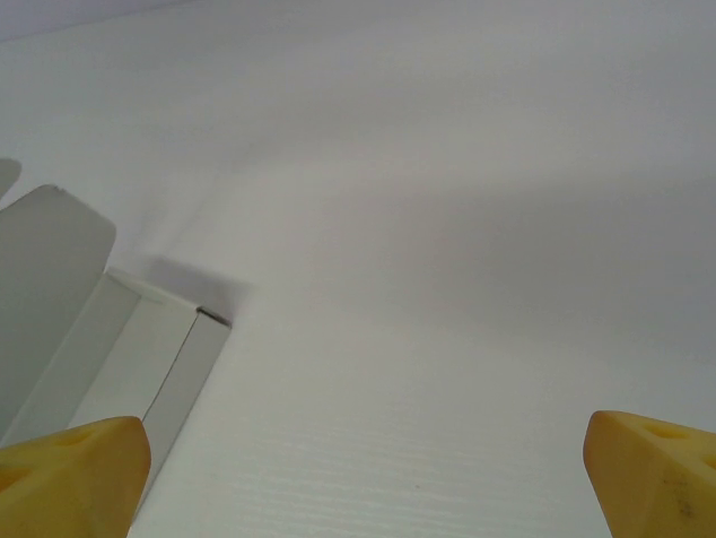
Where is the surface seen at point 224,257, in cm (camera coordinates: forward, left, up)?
(35.4, 10.7, 0.9)

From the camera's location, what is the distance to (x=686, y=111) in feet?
0.95

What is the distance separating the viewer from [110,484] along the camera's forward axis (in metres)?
0.08

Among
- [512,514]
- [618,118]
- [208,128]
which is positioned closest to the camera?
[512,514]

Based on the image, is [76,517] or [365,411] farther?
[365,411]

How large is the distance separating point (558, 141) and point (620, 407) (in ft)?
0.59

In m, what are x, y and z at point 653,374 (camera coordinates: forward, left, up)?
(0.237, -0.161, -0.057)

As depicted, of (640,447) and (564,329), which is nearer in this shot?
(640,447)

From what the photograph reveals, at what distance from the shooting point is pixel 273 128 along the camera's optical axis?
15.50 inches

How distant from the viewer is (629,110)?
0.30 m

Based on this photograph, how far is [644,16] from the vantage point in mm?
328

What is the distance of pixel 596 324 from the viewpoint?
25.5cm

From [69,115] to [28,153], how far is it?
0.06 meters

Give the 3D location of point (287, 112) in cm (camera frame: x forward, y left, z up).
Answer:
(39.6, 6.3, 14.1)

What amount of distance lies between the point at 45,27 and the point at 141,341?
52.0 cm

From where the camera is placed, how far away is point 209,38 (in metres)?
0.48

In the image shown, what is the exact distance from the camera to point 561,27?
1.135ft

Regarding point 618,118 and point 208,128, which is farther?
point 208,128

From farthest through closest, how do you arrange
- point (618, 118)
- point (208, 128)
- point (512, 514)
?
point (208, 128) → point (618, 118) → point (512, 514)

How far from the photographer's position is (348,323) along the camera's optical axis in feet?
0.98

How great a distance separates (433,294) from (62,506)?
242 mm

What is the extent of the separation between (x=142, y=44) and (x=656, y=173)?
0.54 metres

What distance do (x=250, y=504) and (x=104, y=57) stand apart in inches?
20.76
